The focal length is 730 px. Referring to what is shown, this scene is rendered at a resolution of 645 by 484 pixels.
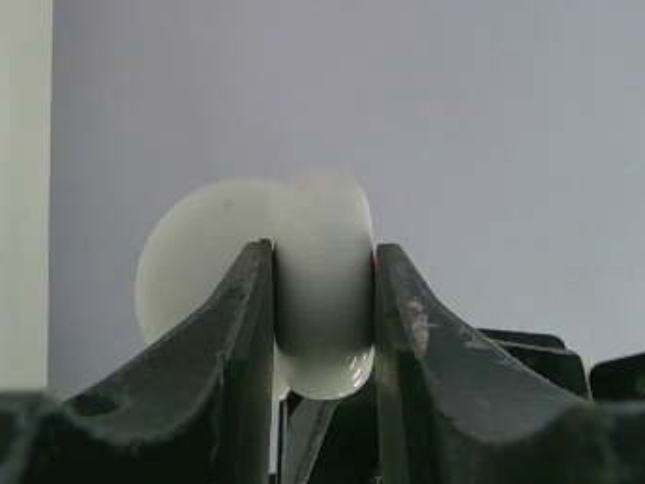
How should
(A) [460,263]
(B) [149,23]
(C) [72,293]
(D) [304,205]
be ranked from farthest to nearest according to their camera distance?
(A) [460,263] → (C) [72,293] → (B) [149,23] → (D) [304,205]

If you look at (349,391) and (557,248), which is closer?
(349,391)

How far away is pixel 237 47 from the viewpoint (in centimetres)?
73.5

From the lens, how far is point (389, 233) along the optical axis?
0.806 meters

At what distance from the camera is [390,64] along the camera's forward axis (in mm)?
763

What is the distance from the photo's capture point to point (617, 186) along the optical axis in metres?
0.838

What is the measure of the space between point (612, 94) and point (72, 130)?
589 millimetres

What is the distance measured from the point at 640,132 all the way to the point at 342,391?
786 mm

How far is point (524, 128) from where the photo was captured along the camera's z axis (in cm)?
80.3

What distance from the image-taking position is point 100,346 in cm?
78.4

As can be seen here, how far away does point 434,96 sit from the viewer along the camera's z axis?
0.779 meters

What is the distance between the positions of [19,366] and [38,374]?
8.1 centimetres

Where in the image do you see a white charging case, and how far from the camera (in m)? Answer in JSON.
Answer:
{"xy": [205, 265], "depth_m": 0.161}

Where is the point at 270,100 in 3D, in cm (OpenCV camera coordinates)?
(-5.4, -14.8, 75.2)

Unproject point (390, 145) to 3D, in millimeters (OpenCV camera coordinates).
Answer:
(74, -105, 783)

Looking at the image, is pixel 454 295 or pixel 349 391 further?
pixel 454 295

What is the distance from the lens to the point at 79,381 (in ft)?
2.591

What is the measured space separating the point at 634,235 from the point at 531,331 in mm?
166
